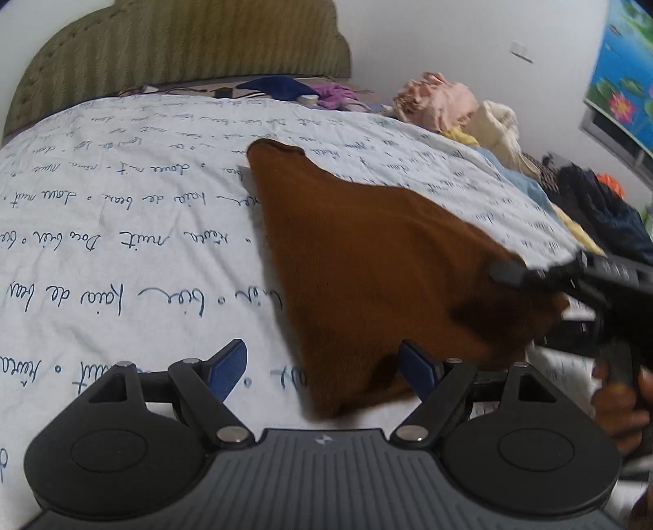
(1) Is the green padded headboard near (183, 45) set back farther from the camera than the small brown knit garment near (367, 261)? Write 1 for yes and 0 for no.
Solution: 1
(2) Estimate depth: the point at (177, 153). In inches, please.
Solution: The point at (177, 153) sits 13.0 in from the camera.
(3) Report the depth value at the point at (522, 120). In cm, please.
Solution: Seen from the camera, the point at (522, 120) lies at a depth of 153.1 cm.
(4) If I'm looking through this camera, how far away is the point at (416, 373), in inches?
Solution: From the viewpoint of this photo, the point at (416, 373) is 4.4 in away.
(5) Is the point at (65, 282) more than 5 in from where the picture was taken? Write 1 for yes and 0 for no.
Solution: 1
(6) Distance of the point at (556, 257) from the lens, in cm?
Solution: The point at (556, 257) is at a depth of 36.2 cm.
